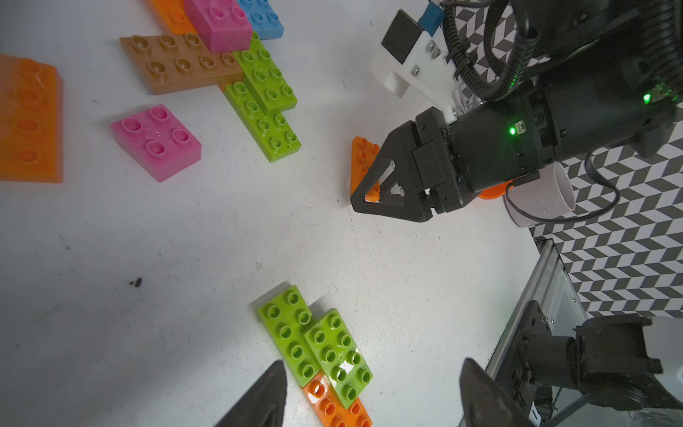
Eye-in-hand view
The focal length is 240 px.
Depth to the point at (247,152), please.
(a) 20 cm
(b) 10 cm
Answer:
a
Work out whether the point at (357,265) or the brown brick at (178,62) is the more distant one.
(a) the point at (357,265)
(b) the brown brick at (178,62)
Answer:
a
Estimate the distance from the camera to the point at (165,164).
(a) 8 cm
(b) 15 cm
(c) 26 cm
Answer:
b
